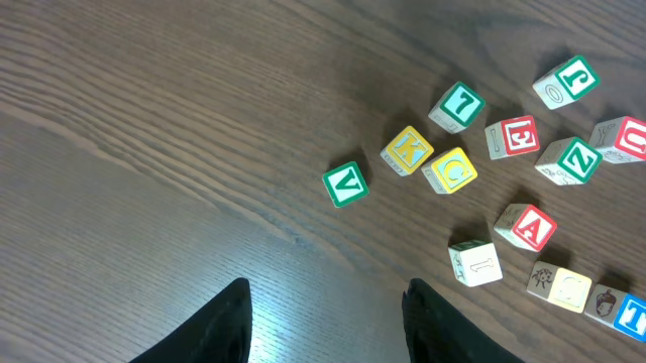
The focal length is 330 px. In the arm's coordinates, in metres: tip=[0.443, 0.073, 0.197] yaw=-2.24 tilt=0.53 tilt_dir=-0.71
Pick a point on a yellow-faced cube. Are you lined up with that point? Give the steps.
Yellow-faced cube: at (407, 151)
Going straight down, the gripper lands at: (318, 236)
Error right in the picture ~ 0.073 m
Error up in the picture ~ 0.073 m
Picture right, in the arm's axes = (cos(yaw), sin(yaw)) = (cos(-2.24), sin(-2.24)) = (-0.620, -0.784)
Picture up, in the arm's axes = (-sin(yaw), cos(yaw)) = (0.784, -0.620)
Move = error right * picture right + error up * picture up = 0.073 * (-0.620, -0.784) + 0.073 * (0.784, -0.620) = (0.012, -0.102) m
New position = tip + move = (0.443, 0.073) + (0.012, -0.102) = (0.455, -0.029) m
Distance to move = sqrt(0.012**2 + (-0.102)**2) = 0.103 m
Lined up (within 0.02 m)? 0.103 >= 0.02, so no
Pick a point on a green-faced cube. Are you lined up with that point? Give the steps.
Green-faced cube: at (344, 180)
Going straight down, the gripper lands at: (318, 236)
Error right in the picture ~ 0.021 m
Error up in the picture ~ 0.049 m
Picture right, in the arm's axes = (cos(yaw), sin(yaw)) = (cos(-2.24), sin(-2.24)) = (-0.620, -0.784)
Picture up, in the arm's axes = (-sin(yaw), cos(yaw)) = (0.784, -0.620)
Move = error right * picture right + error up * picture up = 0.021 * (-0.620, -0.784) + 0.049 * (0.784, -0.620) = (0.025, -0.047) m
New position = tip + move = (0.443, 0.073) + (0.025, -0.047) = (0.468, 0.026) m
Distance to move = sqrt(0.025**2 + (-0.047)**2) = 0.053 m
Lined up (within 0.02 m)? 0.053 >= 0.02, so no
